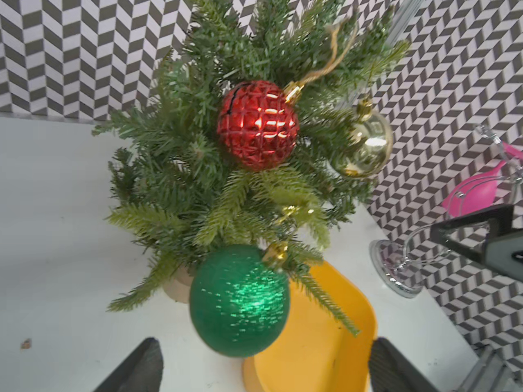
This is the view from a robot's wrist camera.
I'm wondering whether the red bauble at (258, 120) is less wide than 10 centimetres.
yes
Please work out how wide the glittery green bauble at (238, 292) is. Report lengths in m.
0.057 metres
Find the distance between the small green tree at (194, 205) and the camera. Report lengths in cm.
22.8 centimetres
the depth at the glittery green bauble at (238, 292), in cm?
15.1 centimetres
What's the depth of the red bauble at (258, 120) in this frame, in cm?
18.0 centimetres
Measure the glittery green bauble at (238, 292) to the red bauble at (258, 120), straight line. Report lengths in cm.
10.0 centimetres
